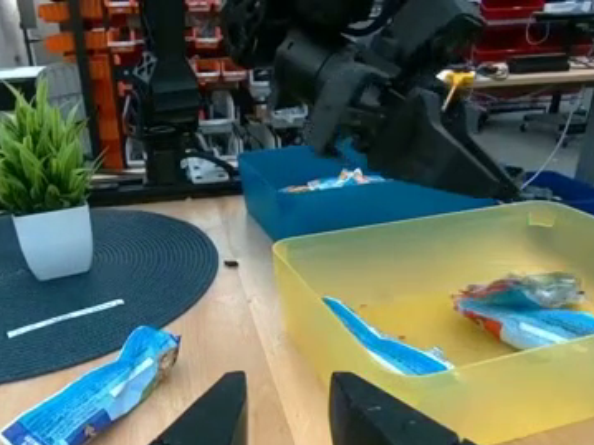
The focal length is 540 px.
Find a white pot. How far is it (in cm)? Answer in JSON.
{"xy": [53, 232], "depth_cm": 47.5}
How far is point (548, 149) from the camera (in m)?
3.537
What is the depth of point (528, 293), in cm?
36.9
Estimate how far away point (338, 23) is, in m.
0.371
